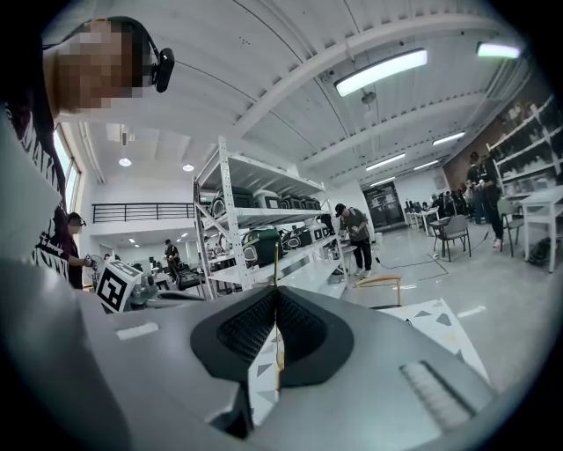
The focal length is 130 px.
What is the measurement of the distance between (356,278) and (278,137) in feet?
9.896

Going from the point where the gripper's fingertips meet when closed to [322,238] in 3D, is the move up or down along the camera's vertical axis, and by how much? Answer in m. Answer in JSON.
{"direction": "down", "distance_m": 0.190}

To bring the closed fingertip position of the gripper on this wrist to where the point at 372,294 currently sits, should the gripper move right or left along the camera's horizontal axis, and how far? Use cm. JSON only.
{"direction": "right", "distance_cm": 138.9}

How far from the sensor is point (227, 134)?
5.136 ft

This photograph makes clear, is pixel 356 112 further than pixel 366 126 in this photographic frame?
No

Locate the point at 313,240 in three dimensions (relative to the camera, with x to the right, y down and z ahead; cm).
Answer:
(44.6, 23.9, 173.4)

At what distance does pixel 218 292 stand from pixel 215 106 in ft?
10.645

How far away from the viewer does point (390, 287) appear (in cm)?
157.2

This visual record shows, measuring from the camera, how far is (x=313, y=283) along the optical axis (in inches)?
54.33

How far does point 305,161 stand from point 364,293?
119.61 inches

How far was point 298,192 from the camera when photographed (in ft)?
6.888

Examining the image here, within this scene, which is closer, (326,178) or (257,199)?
(257,199)

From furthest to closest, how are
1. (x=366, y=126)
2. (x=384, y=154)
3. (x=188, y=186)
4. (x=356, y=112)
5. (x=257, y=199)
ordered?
(x=188, y=186) > (x=384, y=154) > (x=366, y=126) > (x=356, y=112) > (x=257, y=199)

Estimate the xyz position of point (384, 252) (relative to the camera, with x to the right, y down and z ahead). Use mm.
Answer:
(2872, 830, 3049)

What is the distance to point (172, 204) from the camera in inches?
209.85

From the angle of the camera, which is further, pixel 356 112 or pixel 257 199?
pixel 356 112

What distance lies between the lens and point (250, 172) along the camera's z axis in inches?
44.73

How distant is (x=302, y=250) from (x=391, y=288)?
65.00 inches

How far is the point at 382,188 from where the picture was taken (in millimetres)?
4265

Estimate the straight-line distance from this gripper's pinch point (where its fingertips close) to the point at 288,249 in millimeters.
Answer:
1556

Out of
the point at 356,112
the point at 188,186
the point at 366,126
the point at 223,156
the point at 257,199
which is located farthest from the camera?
the point at 188,186

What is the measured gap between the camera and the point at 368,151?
2986mm

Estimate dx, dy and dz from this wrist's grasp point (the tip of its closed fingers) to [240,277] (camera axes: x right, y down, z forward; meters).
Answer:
(-0.213, 0.256, 0.582)

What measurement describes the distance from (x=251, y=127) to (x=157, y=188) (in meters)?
6.202

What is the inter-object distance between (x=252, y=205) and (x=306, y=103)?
1.694 m

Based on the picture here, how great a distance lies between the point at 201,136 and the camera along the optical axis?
135.6 centimetres

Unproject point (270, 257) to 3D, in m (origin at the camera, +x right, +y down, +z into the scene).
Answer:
(-0.073, 0.266, 0.974)
